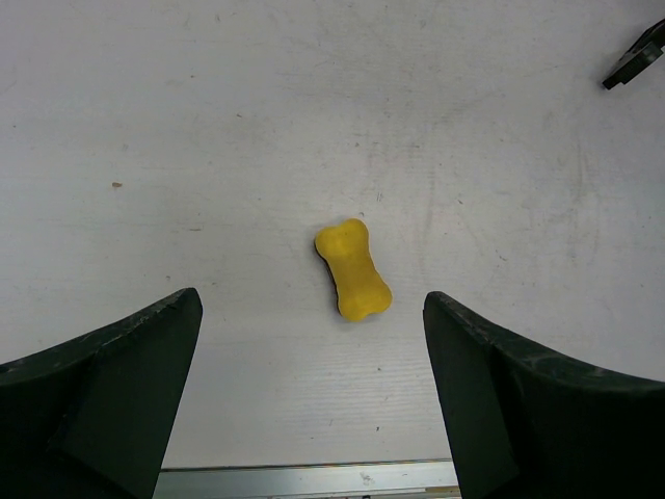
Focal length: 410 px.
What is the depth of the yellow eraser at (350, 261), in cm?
29.7
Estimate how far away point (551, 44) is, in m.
0.346
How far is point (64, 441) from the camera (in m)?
0.074
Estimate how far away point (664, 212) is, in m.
0.344
